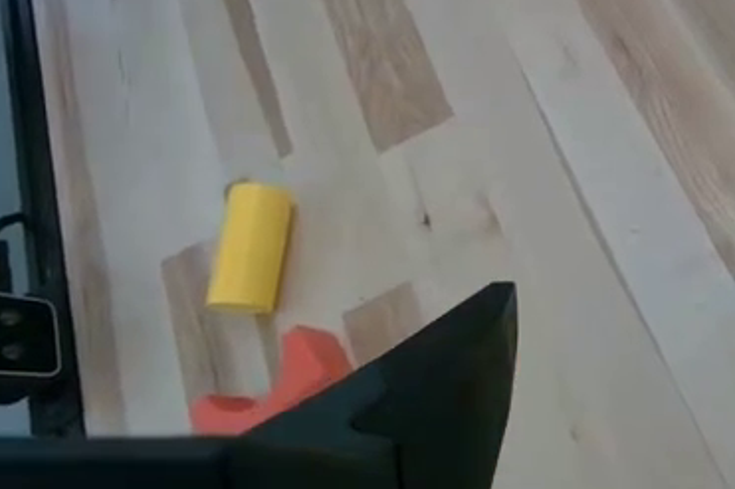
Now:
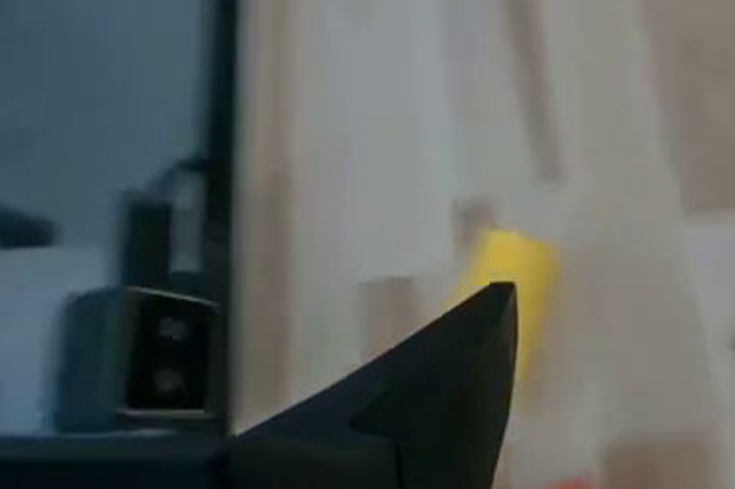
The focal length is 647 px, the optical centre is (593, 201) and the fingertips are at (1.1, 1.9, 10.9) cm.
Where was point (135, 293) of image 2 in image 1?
out of view
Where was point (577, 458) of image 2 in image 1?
[329, 324]
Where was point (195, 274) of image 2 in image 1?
[34, 289]
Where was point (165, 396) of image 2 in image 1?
[13, 362]
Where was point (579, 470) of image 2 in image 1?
[327, 327]
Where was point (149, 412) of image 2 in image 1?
out of view
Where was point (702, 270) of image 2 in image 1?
[394, 181]
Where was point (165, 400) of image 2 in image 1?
[14, 365]
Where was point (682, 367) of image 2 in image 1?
[390, 246]
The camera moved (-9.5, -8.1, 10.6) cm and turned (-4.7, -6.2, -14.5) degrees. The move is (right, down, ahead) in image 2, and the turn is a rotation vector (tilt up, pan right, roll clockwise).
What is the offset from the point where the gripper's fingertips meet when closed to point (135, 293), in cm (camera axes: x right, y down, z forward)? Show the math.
In image 1: out of view, so can't triangulate
Depth ≈ 21.8 cm
Right of the camera ≈ -15.6 cm
Down from the camera ≈ 3.1 cm
Offset = (right, down, depth) - fingertips = (-15.6, 3.1, 21.8) - (1.1, 1.9, 10.9) = (-16.7, 1.2, 10.9) cm
Would the fingertips close on that exact spot? no
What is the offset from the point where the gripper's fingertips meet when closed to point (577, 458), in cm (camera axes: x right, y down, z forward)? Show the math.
In image 1: (329, 324)
Lens distortion: small
Without the rotation = (329, 324) rotated by (4.7, 6.2, 14.5) degrees = (394, 209)
Shift in y = 209 - 458 = -249 px
Pixels from centre = 209 - 201 = 8 px
Depth = (focal length × move down - pixels from centre × move ahead) / shift = (647 × (-8.1) - 8 × 10.6) / (-249) = (-5240.7 - 84.8) / (-249) = -5325.5 / (-249) = 21.4 cm
Right of the camera = (x - centre x) × depth / focal length = (577 - 593) × 21.4 / 647 = -0.5 cm
Down from the camera = (y - centre y) × depth / focal length = (458 - 201) × 21.4 / 647 = 8.5 cm
Offset = (right, down, depth) - fingertips = (-0.5, 8.5, 21.4) - (1.1, 1.9, 10.9) = (-1.6, 6.6, 10.5) cm
Would the fingertips close on that exact spot? no
